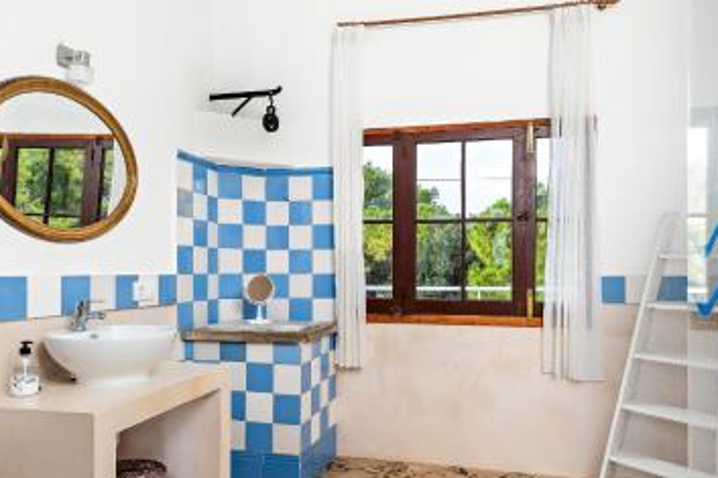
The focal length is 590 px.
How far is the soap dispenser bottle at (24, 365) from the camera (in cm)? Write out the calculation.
Opposite edges: (24, 339), (24, 396)
True size: about 18.0 cm
Size in pixels = 396 - 339 = 57 px
Depth = focal length * true size / size in pixels = 590 * 18.0 / 57 = 186.3 cm
